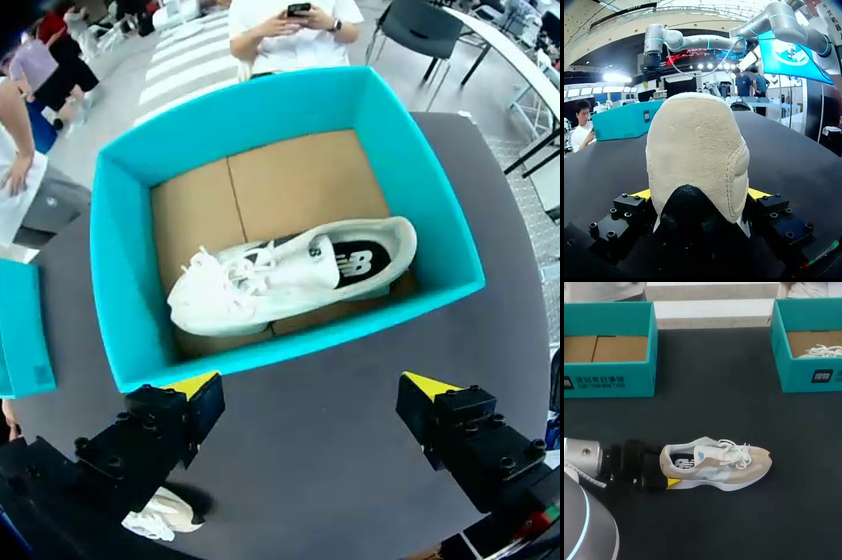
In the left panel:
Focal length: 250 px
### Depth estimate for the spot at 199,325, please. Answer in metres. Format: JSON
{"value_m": 0.259}

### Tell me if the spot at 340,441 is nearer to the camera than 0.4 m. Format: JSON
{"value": true}

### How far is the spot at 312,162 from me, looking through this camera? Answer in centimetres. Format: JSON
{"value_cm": 33.8}

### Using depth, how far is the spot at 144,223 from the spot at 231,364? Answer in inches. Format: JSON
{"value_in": 10.5}

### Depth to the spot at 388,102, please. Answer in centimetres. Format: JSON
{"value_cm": 21.0}

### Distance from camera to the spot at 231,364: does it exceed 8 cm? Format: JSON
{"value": true}

